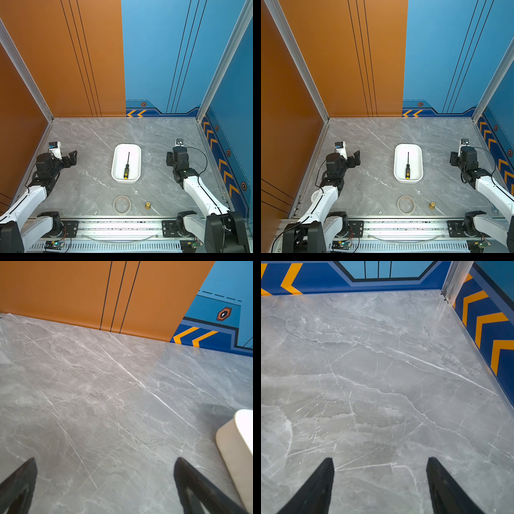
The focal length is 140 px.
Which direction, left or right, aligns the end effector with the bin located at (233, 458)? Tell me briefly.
Right!

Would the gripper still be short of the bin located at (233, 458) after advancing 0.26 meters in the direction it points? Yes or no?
No

